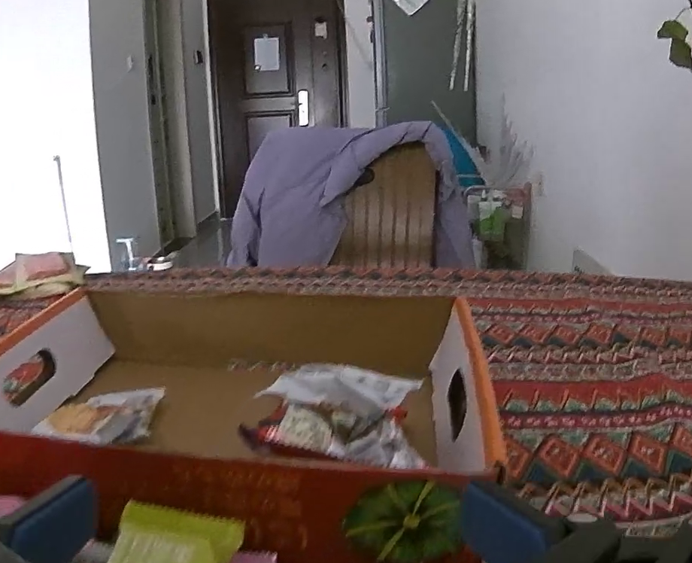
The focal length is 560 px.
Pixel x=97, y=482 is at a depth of 242 mm.
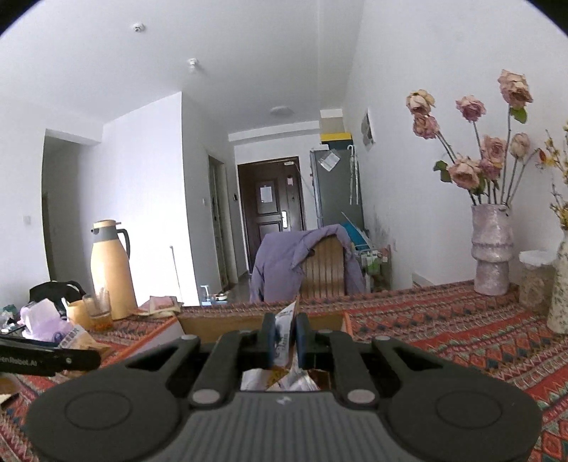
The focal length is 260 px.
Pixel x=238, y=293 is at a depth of 3809 mm.
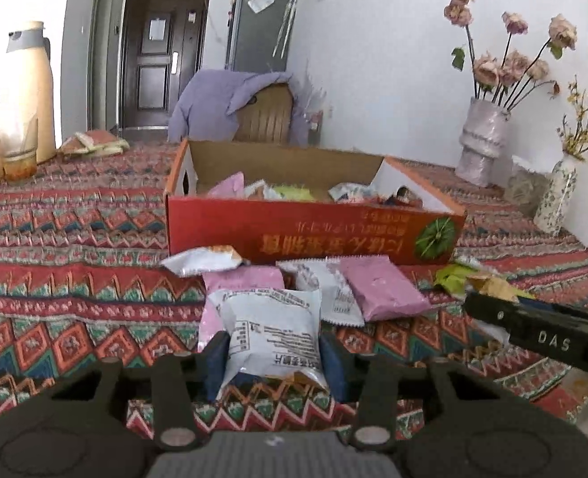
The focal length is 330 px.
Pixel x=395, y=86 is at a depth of 1392 mm.
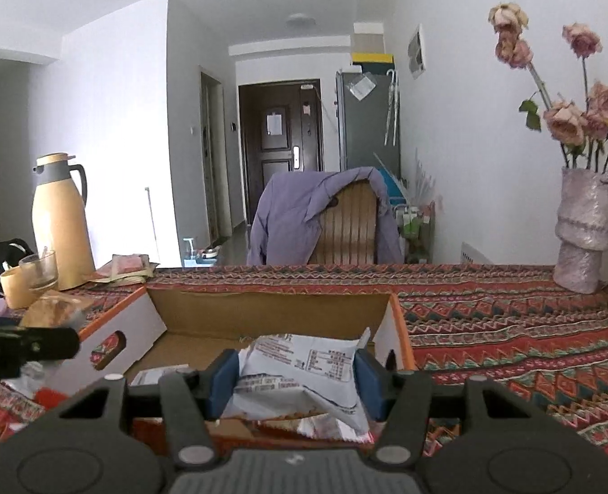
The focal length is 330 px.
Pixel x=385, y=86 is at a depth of 2788 mm.
